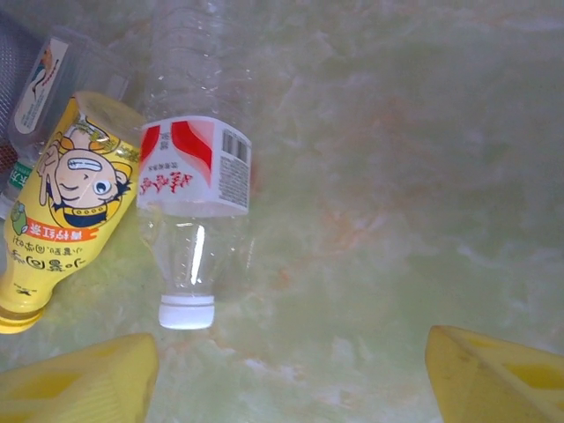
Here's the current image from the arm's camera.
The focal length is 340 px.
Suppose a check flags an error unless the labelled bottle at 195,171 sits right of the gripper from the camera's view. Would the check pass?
no
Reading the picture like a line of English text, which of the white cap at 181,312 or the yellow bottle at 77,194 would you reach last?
the white cap
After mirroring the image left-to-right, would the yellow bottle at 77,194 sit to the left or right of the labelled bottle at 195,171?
right
